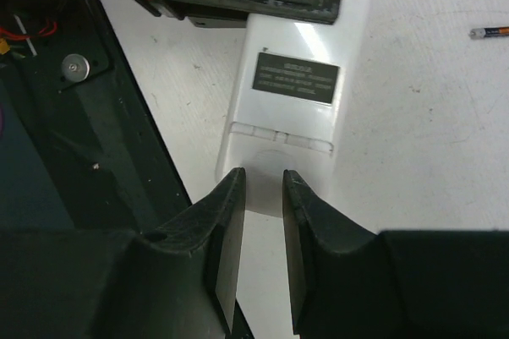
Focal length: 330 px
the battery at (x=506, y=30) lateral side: right
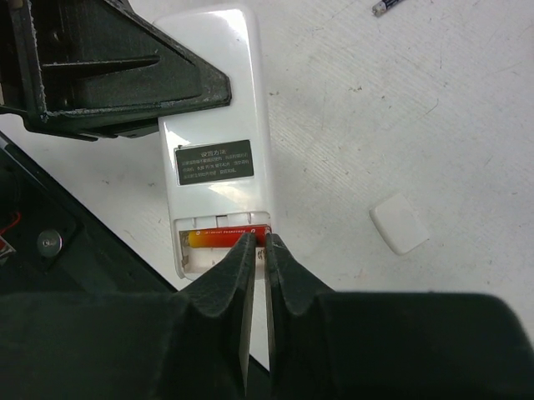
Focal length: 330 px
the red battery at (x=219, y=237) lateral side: left
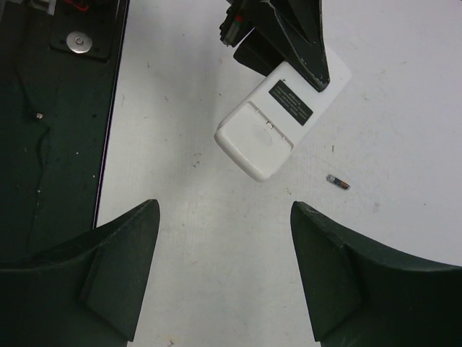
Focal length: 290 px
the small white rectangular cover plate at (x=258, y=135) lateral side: right
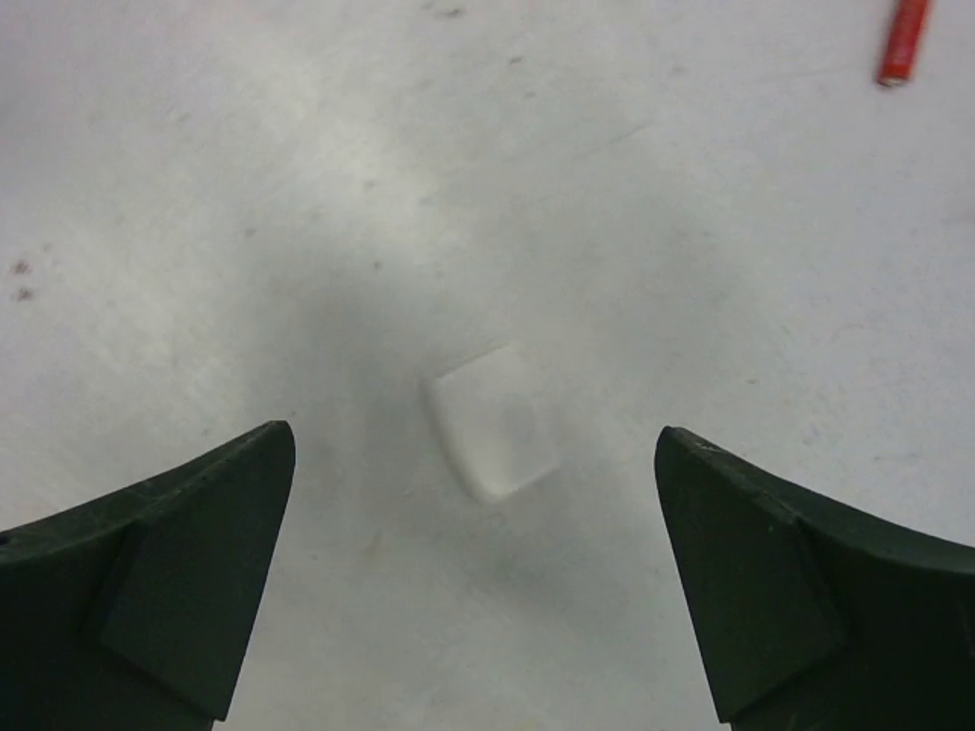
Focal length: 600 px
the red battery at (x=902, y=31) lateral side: right
